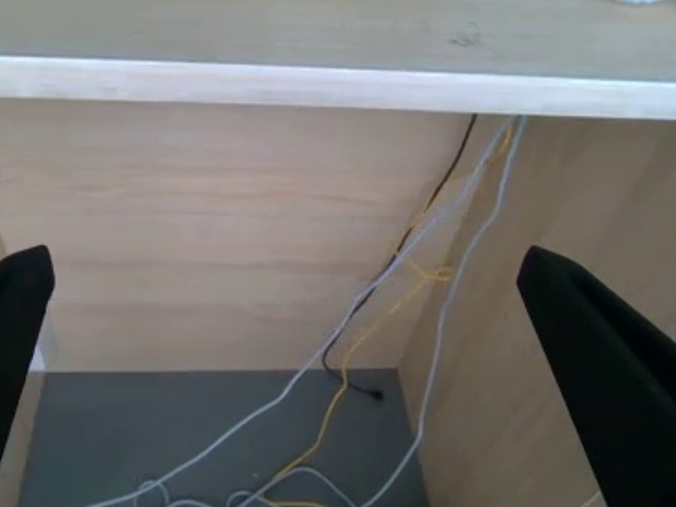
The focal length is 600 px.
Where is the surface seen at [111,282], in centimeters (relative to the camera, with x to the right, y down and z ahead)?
(-38.3, 5.0, 98.7)

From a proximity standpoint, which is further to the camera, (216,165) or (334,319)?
(334,319)

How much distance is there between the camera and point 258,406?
3.786 feet

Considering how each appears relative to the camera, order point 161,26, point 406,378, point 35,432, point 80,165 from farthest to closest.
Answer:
1. point 406,378
2. point 35,432
3. point 80,165
4. point 161,26

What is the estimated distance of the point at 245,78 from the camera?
0.284 meters

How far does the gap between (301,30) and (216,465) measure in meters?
0.930

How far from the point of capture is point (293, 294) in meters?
1.073

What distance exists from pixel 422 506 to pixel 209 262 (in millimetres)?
580

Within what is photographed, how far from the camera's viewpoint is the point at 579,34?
1.103 feet

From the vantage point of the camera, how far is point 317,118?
843 mm

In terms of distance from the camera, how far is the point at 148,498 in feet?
3.304

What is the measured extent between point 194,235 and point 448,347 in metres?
0.460

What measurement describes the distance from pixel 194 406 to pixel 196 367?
0.287 feet

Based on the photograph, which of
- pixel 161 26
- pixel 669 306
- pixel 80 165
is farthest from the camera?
pixel 80 165

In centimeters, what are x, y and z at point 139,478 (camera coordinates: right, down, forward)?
(-35.2, 39.7, 102.3)

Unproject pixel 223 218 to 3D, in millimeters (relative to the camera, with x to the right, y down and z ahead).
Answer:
(-179, -52, 930)

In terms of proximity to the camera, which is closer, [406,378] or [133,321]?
[133,321]

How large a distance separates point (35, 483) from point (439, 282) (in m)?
0.777

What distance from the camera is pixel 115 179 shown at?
84.5 centimetres

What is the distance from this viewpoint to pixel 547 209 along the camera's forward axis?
808mm

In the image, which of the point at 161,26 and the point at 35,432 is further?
the point at 35,432

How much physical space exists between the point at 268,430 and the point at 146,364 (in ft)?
0.886

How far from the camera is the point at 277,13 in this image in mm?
309
